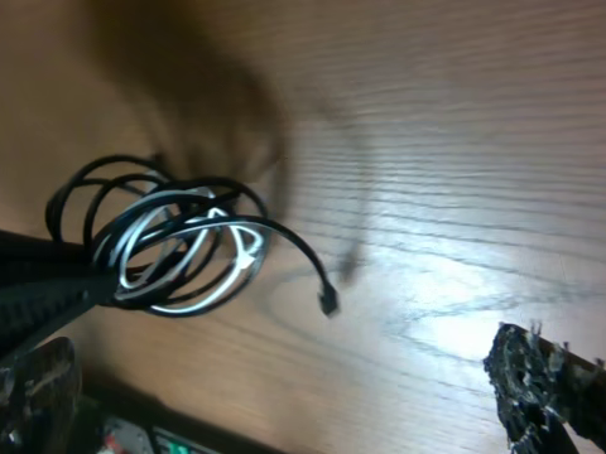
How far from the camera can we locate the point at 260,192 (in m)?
0.255

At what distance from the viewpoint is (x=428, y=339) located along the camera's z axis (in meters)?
0.248

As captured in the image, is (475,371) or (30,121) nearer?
(475,371)

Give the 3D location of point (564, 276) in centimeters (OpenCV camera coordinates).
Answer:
(12.4, 2.4, 20.2)

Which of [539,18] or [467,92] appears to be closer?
[539,18]

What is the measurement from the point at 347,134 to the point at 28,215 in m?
0.337

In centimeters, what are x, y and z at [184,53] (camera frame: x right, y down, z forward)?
(-7.0, -10.3, 23.8)

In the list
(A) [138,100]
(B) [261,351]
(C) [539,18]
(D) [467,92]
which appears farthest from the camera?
(B) [261,351]

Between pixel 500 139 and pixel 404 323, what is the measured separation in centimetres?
11.8

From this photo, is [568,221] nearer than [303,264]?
Yes

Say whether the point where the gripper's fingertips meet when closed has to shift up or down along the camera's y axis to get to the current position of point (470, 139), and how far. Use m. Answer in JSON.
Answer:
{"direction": "up", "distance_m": 0.075}

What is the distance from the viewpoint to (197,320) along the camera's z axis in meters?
0.333

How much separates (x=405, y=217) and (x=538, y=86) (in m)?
0.083

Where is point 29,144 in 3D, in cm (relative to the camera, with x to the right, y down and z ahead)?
(-23.7, -7.2, 33.6)

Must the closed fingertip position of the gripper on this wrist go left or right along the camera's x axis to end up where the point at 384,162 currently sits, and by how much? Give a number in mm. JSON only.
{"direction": "right", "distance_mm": 49}

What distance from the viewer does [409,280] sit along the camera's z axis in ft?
0.778

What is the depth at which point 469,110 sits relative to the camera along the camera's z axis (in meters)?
0.190

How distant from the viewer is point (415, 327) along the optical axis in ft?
0.814

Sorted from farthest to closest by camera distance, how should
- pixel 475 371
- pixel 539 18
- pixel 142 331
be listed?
pixel 142 331 → pixel 475 371 → pixel 539 18

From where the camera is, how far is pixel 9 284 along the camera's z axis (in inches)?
5.83

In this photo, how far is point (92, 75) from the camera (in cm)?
27.4

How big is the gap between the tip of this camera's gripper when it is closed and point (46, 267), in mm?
126

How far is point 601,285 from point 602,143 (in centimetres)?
6.7

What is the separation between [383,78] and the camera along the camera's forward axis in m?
0.199

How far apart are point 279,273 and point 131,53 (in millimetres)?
172

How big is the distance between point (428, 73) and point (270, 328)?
199mm

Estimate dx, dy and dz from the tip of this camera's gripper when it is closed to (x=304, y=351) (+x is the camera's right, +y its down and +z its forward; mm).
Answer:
(8, 55, 201)
